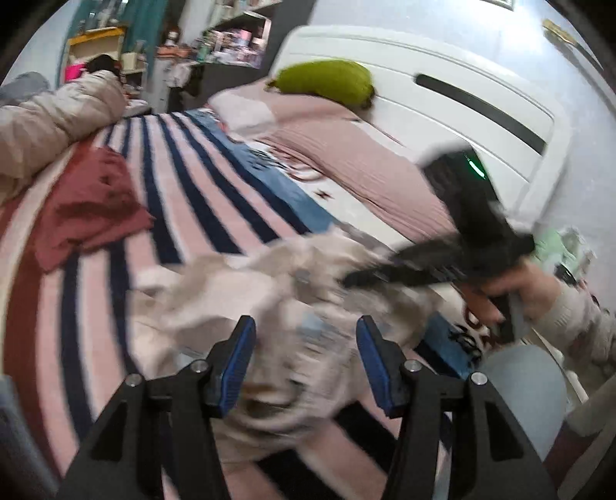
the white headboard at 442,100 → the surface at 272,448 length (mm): 966
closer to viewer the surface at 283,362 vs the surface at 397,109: surface at 283,362
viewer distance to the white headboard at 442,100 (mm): 581
